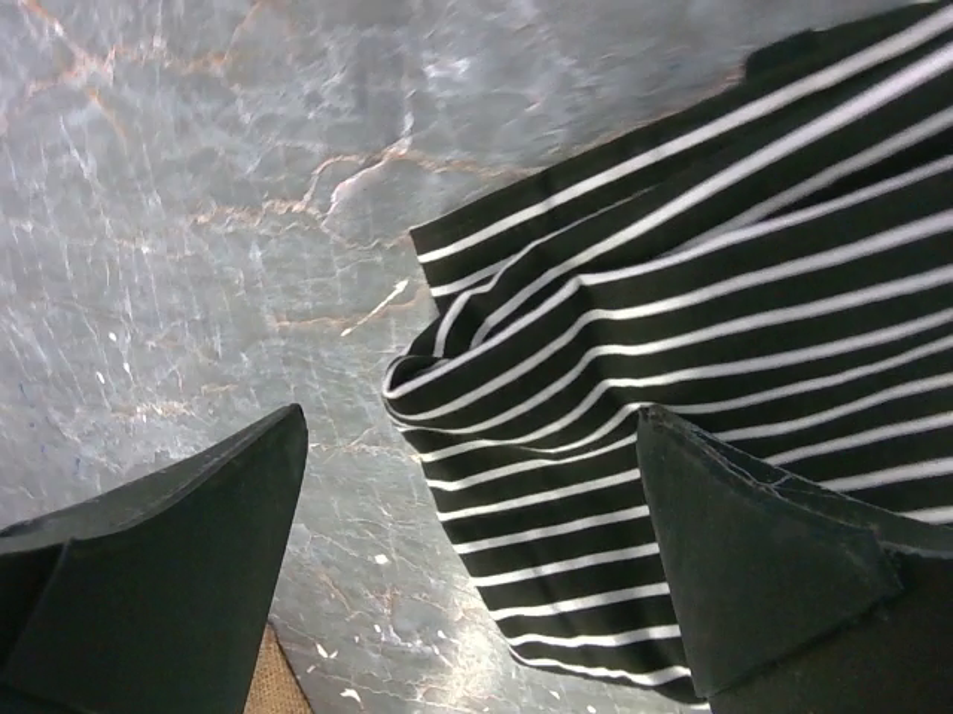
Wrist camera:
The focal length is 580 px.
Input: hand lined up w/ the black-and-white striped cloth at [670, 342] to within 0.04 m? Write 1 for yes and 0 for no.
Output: 0
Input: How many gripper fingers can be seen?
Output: Two gripper fingers can be seen.
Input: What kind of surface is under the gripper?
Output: A grey, scratched, marbled surface
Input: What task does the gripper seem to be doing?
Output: It seems to be handling a piece of fabric, perhaps to fold or straighten it.
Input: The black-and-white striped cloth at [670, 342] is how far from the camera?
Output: roughly 0.135 m
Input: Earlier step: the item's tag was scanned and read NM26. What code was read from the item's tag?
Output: NM26
